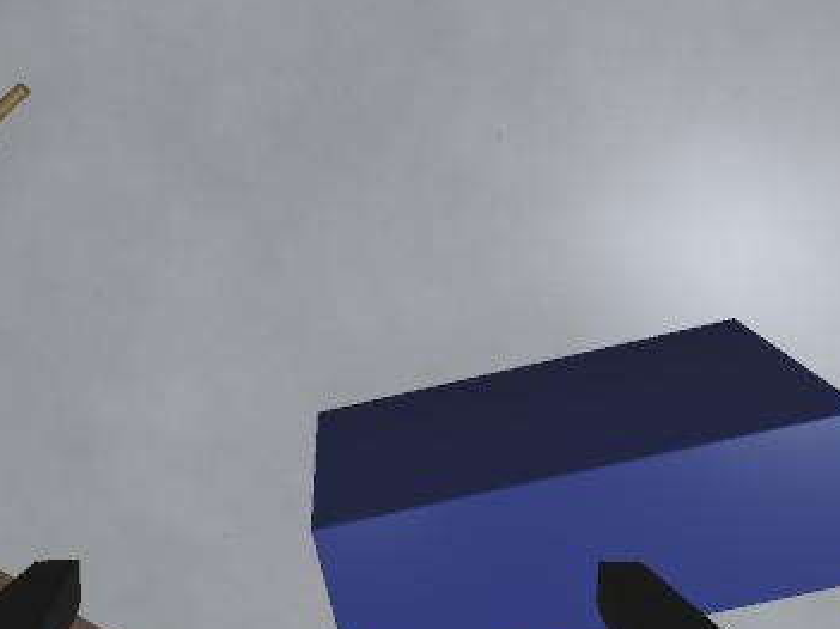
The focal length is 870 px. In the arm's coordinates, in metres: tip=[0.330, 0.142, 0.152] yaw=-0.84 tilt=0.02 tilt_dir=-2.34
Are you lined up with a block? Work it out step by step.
Block: at (582, 481)
Going straight down, the gripper lands at: (338, 314)
Error right in the picture ≈ 0.053 m
Error up in the picture ≈ -0.018 m
Picture right, in the arm's axes = (cos(yaw), sin(yaw)) = (cos(-0.84), sin(-0.84)) = (0.667, -0.745)
Picture up, in the arm's axes = (-sin(yaw), cos(yaw)) = (0.745, 0.667)
Move = error right × picture right + error up × picture up = 0.053 × (0.667, -0.745) + (-0.018) × (0.745, 0.667) = (0.022, -0.051) m
Goal = tip + move = (0.330, 0.142) + (0.022, -0.051) = (0.352, 0.091) m
Length of the move = √(0.022² + (-0.051)²) = 0.056 m
Lined up (within 0.02 m)? 0.056 ≥ 0.02, so no
